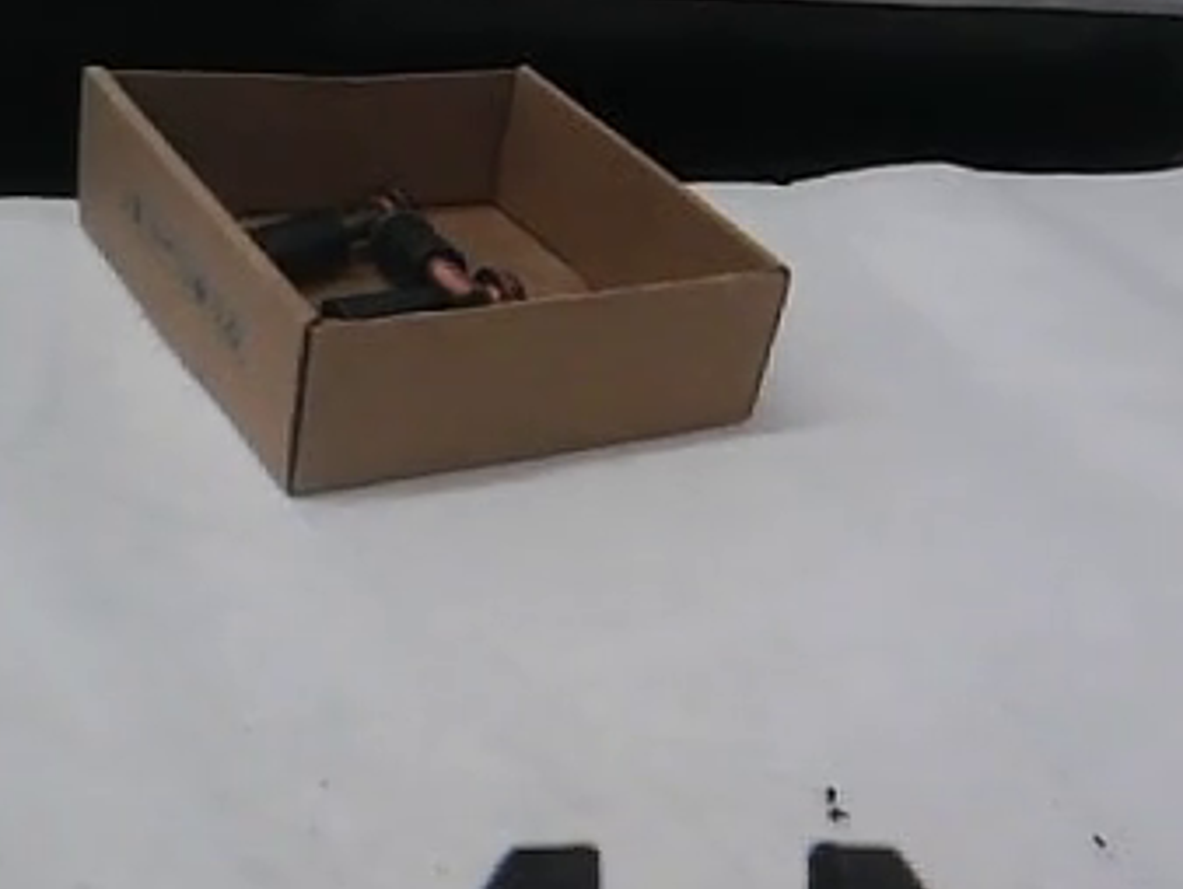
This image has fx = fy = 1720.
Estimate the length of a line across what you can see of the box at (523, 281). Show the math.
Real size ≈ 18.5 cm
Edges: (124, 281), (789, 281)
Size in pixels = 789 - 124 = 665 px
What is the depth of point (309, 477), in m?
0.42
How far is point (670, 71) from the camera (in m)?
0.69
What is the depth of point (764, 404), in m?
0.52
